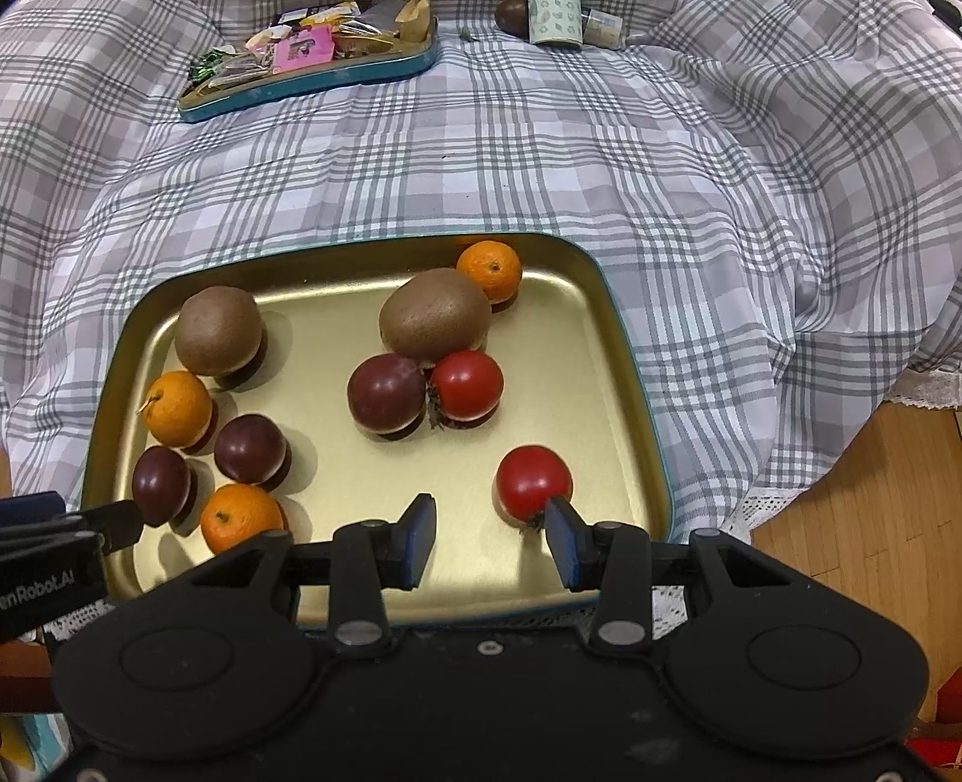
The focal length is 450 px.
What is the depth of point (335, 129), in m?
0.33
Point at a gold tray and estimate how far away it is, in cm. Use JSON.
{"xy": [572, 389], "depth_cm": 24.8}
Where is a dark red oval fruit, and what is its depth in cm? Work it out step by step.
Pixel: (385, 389)
Edges: (369, 358), (404, 427)
Apparent span = √((404 − 369)² + (427 − 358)²) = 77 px
Actual span ≈ 3.8 cm
Distance from the camera = focal length × actual span ÷ apparent span = 450 × 3.8 ÷ 77 = 22.2 cm
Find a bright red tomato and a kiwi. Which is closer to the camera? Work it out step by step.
Bright red tomato: at (533, 473), depth ≈ 19.4 cm
Kiwi: at (439, 313), depth ≈ 21.8 cm
Depths: 19.4 < 21.8
Closer to the camera: bright red tomato
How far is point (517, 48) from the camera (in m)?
0.40
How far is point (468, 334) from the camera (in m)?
0.22
